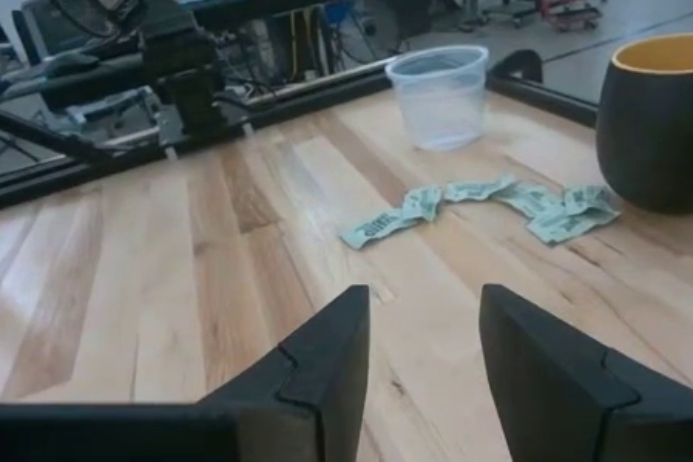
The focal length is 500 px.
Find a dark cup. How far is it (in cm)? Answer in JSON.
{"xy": [682, 122], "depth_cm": 30.4}
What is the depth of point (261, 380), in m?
0.065
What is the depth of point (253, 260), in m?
0.408
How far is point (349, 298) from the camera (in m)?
0.098
